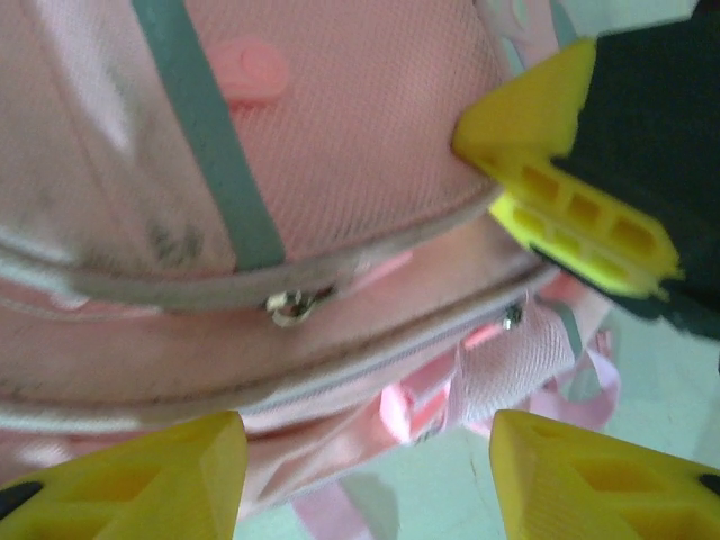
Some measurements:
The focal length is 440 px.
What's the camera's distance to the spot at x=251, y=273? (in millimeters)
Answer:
98 millimeters
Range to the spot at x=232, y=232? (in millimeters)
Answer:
98 millimeters
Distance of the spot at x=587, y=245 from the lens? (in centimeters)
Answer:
11 centimeters
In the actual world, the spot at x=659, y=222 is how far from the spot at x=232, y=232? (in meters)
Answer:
0.09 meters
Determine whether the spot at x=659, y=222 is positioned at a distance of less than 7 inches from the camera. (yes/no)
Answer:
yes
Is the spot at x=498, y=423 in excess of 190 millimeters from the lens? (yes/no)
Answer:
no
